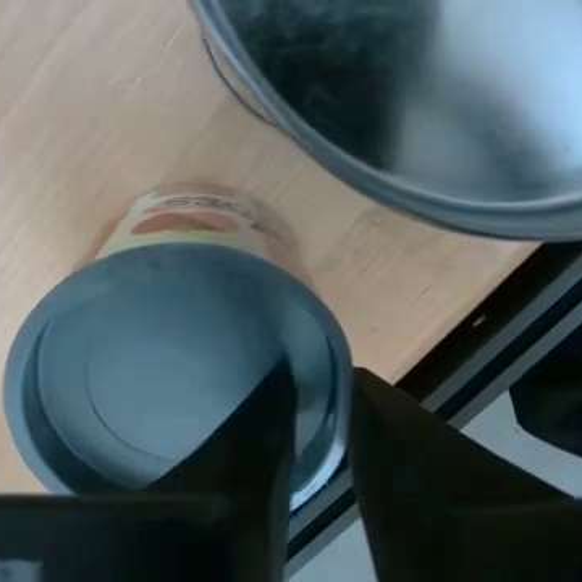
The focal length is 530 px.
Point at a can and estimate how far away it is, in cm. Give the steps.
Pixel: (154, 338)
Edges: (18, 331), (349, 353)
Span in the image = sqrt((349 - 18)^2 + (353 - 331)^2) = 332 px
True span: about 5.7 cm
Depth = focal length * true span / span in the image = 530 * 5.7 / 332 = 9.1 cm
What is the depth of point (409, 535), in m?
0.069
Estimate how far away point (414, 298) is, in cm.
15.0
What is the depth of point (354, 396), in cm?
9.4
